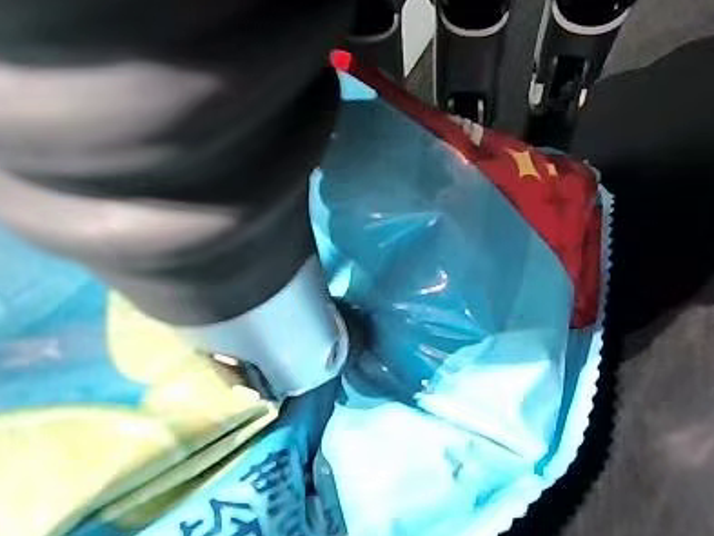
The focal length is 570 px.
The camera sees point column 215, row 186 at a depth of 6 centimetres.
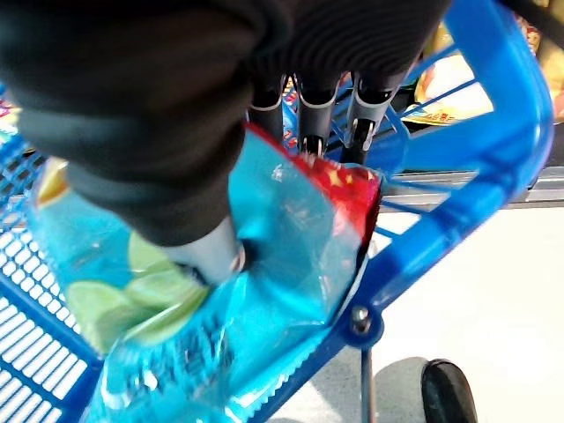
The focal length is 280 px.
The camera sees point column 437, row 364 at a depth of 51 centimetres.
